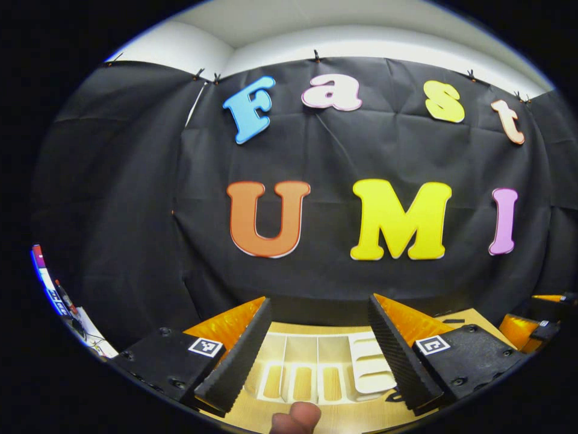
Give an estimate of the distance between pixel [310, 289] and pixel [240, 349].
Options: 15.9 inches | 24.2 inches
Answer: 24.2 inches
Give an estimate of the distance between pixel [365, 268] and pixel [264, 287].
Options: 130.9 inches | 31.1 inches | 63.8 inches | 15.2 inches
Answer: 15.2 inches
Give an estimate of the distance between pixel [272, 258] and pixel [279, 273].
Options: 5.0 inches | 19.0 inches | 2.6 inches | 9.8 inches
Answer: 2.6 inches
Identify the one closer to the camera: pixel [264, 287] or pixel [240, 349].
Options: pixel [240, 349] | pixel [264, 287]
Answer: pixel [240, 349]
